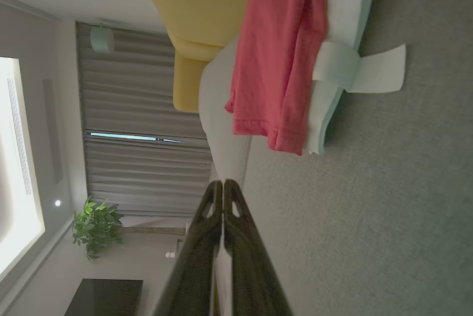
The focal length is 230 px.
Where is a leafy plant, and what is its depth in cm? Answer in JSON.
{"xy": [96, 223], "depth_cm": 326.7}
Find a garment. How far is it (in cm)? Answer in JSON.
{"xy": [285, 27], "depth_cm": 17.2}
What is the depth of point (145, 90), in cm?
352.3
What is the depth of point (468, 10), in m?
0.094
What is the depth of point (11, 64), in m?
2.445
